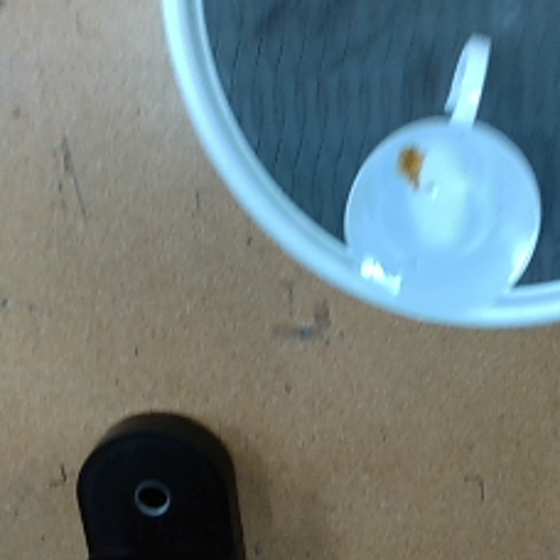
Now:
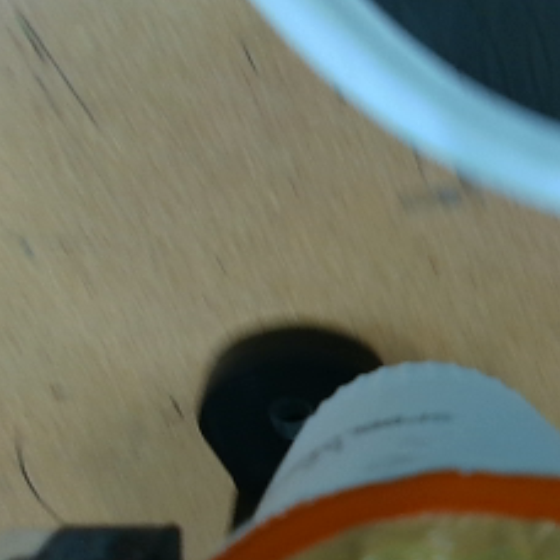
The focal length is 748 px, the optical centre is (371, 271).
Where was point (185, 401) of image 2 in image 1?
[71, 467]
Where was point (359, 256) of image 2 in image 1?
[236, 366]
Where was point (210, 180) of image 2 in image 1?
[148, 283]
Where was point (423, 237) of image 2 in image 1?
[284, 361]
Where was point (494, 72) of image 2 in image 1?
[296, 193]
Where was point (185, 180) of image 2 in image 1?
[131, 279]
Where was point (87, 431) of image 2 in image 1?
out of view
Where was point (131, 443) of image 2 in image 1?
[11, 493]
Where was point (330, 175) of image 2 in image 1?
[230, 299]
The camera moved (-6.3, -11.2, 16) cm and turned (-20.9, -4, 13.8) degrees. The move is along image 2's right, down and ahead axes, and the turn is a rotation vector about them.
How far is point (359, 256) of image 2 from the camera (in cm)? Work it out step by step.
In image 1: (236, 366)
Lens distortion: small
Without the rotation = (236, 366) rotated by (20.9, 4, -13.8) degrees = (281, 116)
Shift in y = 116 − 256 = -140 px
Pixels from centre = 116 − 271 = -155 px
Depth = (focal length × move down − pixels from centre × move ahead) / shift = (748 × (-11.2) − (-155) × 16) / (-140) = (-8377.6 − (-2480)) / (-140) = -5897.6 / (-140) = 42.1 cm
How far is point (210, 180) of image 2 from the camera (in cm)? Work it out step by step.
In image 1: (148, 283)
Lens distortion: small
Without the rotation = (148, 283) rotated by (20.9, 4, -13.8) degrees = (170, 54)
Shift in y = 54 − 180 = -126 px
Pixels from centre = 54 − 271 = -217 px
Depth = (focal length × move down − pixels from centre × move ahead) / shift = (748 × (-11.2) − (-217) × 16) / (-126) = (-8377.6 − (-3472)) / (-126) = -4905.6 / (-126) = 38.9 cm
